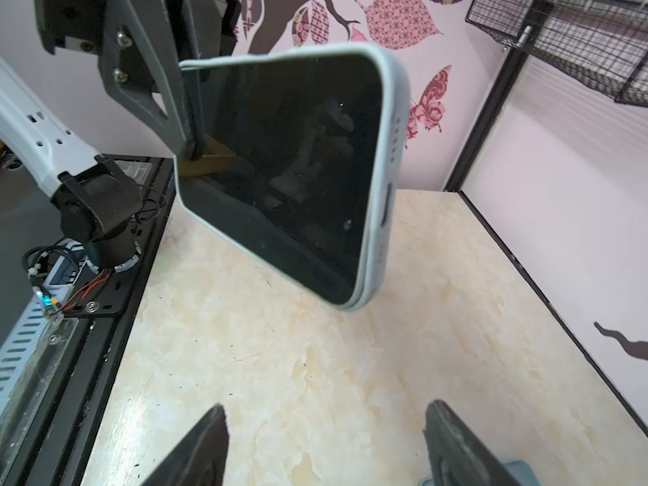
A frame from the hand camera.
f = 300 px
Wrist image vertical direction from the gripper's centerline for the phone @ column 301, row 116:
up
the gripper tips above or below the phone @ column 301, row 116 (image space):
below
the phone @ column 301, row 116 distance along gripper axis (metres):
0.04
